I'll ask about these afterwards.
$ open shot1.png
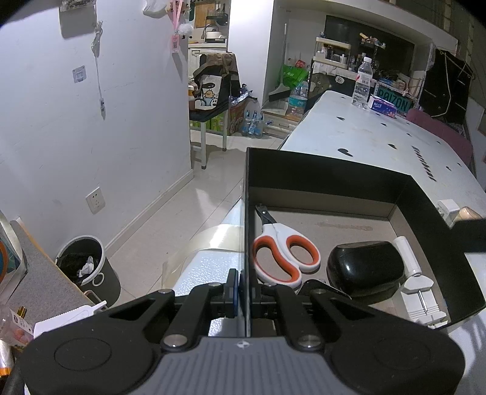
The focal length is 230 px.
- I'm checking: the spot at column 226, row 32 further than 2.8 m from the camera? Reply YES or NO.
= NO
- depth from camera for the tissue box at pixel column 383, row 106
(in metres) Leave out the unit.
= 0.729
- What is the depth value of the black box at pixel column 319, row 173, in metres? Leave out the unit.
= 0.212
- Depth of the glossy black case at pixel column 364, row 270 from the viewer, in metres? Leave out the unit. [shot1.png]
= 0.159
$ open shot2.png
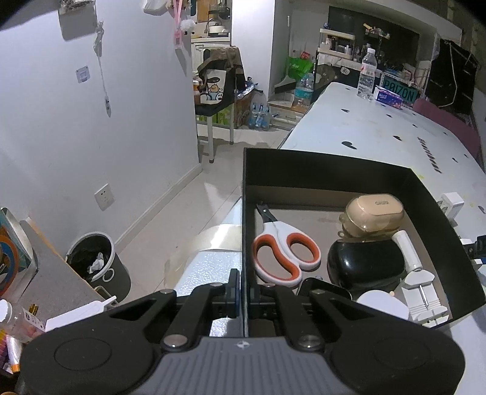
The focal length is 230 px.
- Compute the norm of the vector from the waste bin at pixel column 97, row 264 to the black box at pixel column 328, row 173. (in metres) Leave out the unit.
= 0.893
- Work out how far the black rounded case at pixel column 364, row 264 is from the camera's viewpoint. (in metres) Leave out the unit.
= 0.163
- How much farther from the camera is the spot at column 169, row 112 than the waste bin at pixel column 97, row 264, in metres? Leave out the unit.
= 0.257
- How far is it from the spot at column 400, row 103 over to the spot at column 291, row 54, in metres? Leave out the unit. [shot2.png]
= 1.742
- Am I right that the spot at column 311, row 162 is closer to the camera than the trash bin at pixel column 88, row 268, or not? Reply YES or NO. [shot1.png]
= YES
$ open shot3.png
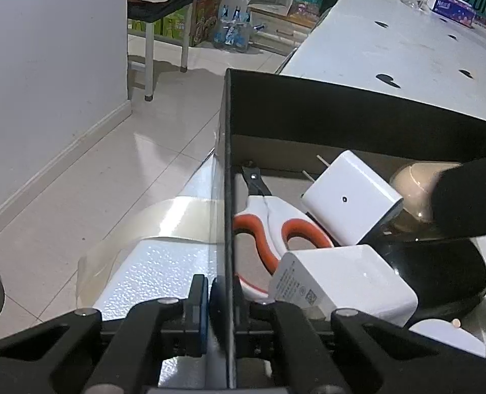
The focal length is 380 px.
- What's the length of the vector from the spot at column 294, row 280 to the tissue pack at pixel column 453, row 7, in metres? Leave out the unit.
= 0.963
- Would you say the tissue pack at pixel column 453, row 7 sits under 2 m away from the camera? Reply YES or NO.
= YES
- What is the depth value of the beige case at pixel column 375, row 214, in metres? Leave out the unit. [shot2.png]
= 0.191
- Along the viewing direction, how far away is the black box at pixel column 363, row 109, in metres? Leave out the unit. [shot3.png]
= 0.215
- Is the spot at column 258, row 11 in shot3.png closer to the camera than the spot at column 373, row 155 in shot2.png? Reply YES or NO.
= NO
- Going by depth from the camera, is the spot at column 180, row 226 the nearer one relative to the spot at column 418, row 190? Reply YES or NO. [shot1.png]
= NO
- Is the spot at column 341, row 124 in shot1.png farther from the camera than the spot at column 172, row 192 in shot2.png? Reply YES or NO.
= NO
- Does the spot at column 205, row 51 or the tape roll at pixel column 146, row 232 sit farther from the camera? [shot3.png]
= spot at column 205, row 51
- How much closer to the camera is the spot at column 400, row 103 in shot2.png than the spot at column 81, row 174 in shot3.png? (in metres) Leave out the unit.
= 0.515
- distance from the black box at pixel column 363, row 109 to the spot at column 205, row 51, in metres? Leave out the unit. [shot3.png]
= 1.975
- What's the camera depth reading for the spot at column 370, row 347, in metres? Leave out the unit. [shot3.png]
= 0.075
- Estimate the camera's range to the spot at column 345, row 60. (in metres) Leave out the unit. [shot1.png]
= 1.471
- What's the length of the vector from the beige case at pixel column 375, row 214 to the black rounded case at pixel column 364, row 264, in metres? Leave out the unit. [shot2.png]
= 0.058
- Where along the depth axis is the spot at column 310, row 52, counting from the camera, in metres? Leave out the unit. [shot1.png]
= 1.787
